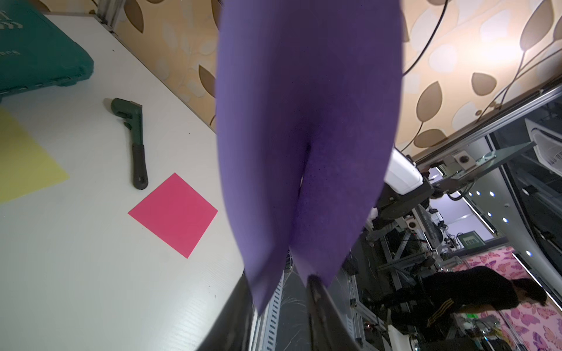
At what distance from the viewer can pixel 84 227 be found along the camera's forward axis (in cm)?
32.6

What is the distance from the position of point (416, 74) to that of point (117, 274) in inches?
33.29

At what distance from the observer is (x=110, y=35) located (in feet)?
1.868

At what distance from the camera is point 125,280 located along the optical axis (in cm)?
33.0

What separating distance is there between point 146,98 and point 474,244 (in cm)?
363.8

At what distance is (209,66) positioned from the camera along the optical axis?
0.666m

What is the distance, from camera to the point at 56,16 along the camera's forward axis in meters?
0.478

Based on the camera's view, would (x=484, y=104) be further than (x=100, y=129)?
Yes

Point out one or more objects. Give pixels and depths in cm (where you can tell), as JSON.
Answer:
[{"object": "yellow sheet", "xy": [24, 158]}, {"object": "wrench", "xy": [133, 145], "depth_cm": 44.5}, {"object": "purple paper", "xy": [303, 122]}]

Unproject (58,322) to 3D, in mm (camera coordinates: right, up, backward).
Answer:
(-297, -185, -262)

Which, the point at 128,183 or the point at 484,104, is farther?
the point at 484,104

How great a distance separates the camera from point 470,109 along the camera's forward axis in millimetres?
605

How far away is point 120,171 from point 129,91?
241 mm

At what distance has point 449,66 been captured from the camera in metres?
0.556

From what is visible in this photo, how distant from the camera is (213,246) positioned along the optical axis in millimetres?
479

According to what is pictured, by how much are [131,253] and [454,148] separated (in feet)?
3.033

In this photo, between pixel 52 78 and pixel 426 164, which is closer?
pixel 52 78

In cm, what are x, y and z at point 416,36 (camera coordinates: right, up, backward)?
(37.4, 35.7, -53.4)
